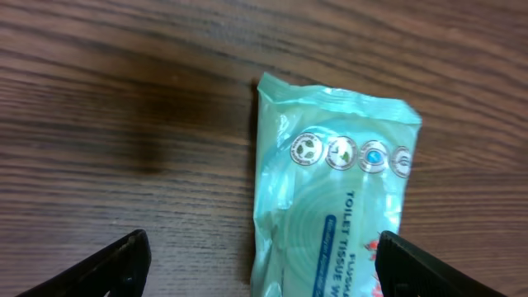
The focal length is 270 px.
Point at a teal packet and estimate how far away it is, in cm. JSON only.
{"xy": [338, 133], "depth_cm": 11.5}
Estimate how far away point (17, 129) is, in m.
0.105
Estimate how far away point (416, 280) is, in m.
0.071
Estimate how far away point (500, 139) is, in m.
0.166
